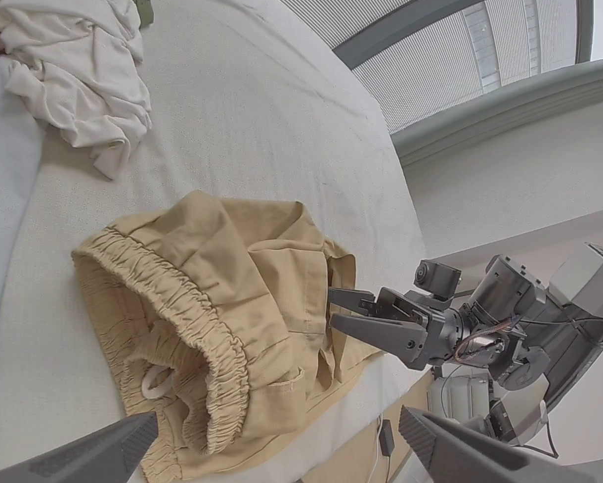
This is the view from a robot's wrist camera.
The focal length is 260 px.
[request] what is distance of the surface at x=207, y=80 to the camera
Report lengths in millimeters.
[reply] It's roughly 331 millimeters from the lens.
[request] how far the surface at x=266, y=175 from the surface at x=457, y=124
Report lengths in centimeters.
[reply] Approximately 187.4 centimeters.
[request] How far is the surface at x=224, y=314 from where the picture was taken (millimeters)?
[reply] 151 millimeters.
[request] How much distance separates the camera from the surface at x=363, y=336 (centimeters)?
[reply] About 18.5 centimeters from the camera.
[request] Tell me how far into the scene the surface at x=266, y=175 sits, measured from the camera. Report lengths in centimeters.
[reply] Around 36.2 centimeters.
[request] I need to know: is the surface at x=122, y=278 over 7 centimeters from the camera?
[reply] yes
